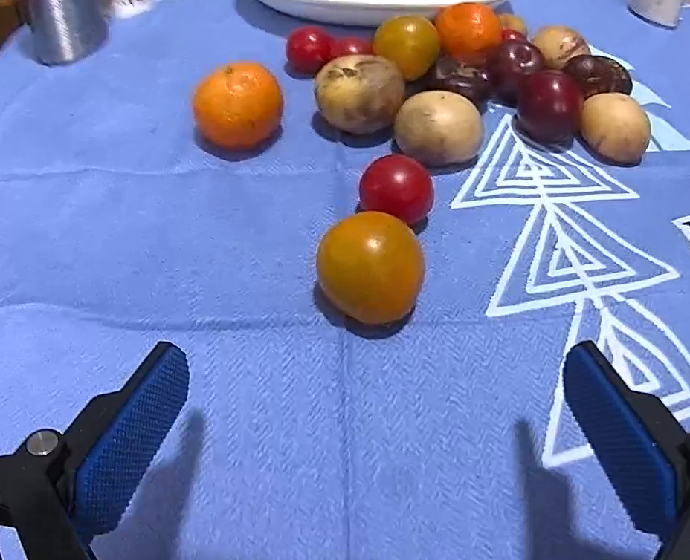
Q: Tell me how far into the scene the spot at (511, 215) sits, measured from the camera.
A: 0.198 m.
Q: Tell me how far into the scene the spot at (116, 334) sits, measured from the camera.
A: 0.158 m.
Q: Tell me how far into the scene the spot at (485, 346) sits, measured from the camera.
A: 0.156 m.
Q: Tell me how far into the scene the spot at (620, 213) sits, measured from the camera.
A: 0.197 m.
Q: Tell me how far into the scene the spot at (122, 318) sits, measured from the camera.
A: 0.163 m.
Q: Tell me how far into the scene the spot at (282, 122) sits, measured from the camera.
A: 0.239 m.
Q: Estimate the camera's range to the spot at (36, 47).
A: 0.290 m.
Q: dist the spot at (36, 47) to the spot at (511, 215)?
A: 0.395 m.
